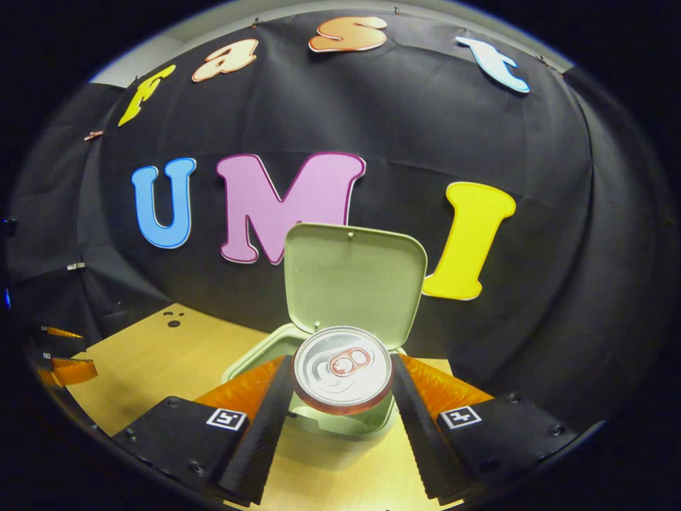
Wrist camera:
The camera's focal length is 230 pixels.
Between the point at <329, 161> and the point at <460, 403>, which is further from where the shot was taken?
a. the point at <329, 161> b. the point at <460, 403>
a.
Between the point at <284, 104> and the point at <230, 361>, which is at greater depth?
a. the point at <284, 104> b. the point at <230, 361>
b.
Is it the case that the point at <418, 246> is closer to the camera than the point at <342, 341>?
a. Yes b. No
b.
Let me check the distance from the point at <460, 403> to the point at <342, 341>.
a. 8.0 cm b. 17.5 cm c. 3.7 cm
a.
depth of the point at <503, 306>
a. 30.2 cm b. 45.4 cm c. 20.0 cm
b.
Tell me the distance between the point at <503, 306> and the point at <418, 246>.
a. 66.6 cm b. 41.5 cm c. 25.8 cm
b.
